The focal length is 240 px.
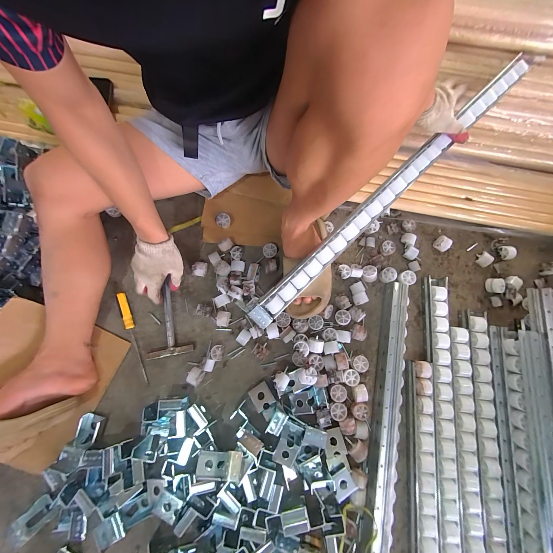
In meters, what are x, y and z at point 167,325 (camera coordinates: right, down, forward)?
(-0.252, 0.113, 0.543)

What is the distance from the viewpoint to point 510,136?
64.0 cm

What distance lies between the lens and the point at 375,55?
0.16 metres

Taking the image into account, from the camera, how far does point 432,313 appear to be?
54.8 cm

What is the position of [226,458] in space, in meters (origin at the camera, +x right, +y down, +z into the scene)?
(-0.097, 0.356, 0.461)

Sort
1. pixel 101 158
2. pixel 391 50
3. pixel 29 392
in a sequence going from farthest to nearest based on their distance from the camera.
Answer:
pixel 29 392
pixel 101 158
pixel 391 50

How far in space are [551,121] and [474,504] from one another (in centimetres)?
92.4

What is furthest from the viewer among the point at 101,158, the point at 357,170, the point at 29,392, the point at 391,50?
the point at 29,392

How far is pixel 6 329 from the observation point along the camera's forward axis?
47.3 cm

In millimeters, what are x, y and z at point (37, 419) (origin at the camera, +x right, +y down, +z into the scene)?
(-447, 267, 440)

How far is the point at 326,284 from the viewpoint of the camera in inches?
20.93

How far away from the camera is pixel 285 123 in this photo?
29.7 cm

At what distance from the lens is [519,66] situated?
528 mm

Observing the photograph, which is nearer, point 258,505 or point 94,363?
point 258,505

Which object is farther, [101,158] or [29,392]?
[29,392]

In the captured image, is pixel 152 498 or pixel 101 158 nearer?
pixel 101 158

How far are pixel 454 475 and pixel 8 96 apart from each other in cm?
140.0

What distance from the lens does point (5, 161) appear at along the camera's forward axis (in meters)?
0.49

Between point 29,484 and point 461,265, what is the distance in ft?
3.68

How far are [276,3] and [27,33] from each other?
0.26 meters

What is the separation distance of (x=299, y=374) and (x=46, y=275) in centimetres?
55.3

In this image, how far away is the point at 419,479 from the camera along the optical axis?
18.64 inches

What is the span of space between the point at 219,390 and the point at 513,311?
0.73 m
